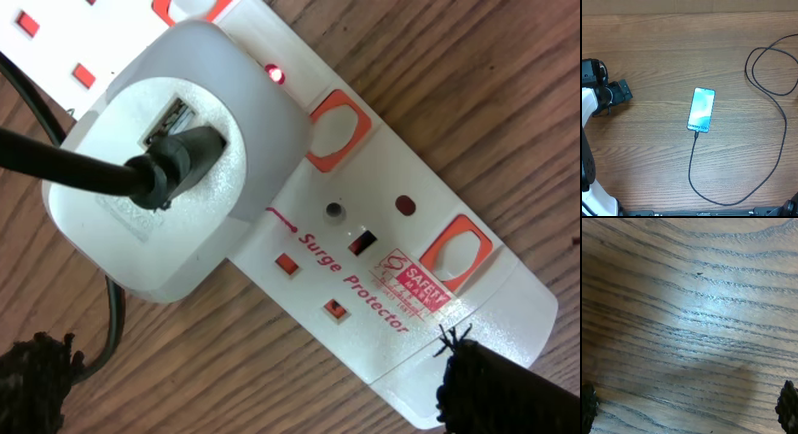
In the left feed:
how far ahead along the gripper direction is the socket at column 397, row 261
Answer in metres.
0.033 metres

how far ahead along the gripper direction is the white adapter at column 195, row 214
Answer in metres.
0.010 metres

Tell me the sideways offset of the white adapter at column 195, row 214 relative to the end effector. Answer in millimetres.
left 15 millimetres

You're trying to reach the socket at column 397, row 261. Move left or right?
right

